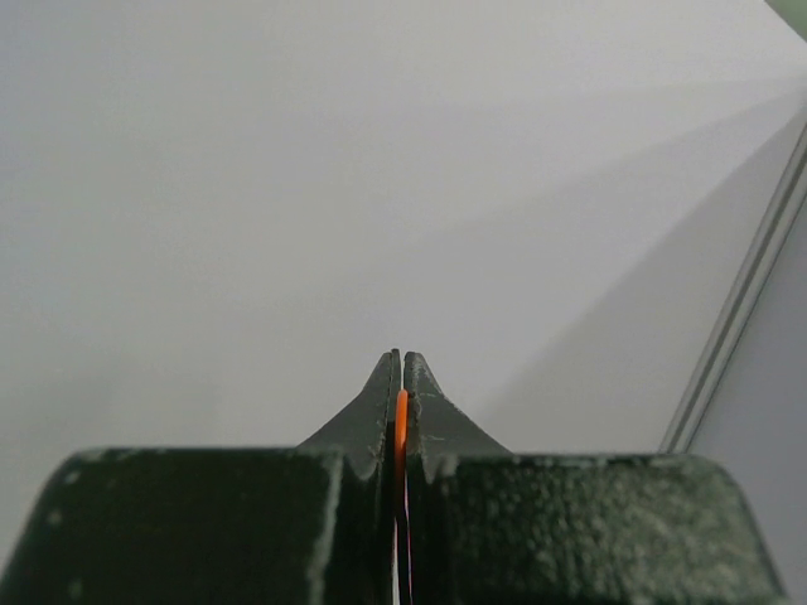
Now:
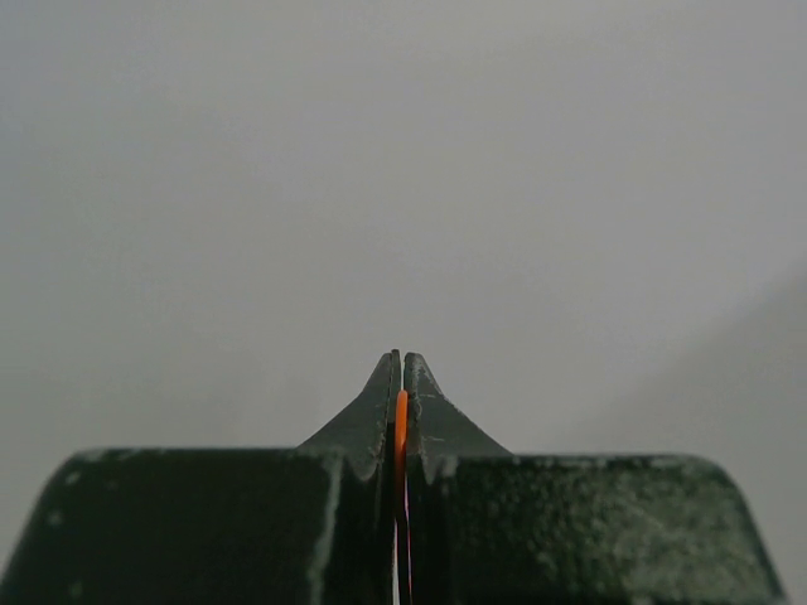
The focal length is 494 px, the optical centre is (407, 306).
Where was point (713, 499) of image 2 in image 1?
on the gripper
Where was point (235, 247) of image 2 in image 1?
hidden
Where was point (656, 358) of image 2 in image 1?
hidden
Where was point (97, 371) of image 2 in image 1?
hidden
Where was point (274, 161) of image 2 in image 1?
[173, 408]
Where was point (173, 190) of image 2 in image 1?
[109, 440]
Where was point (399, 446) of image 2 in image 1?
on the gripper
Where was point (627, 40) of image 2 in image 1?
[390, 286]
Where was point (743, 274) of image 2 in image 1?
[497, 386]
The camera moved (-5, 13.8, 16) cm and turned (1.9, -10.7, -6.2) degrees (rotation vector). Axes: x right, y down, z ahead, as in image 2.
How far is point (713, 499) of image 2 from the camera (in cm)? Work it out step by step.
In image 1: it moves with the camera, so can't triangulate
Depth ≈ 3.2 cm
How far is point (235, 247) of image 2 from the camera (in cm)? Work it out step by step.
In image 1: hidden, so can't triangulate
Depth ≈ 23.2 cm
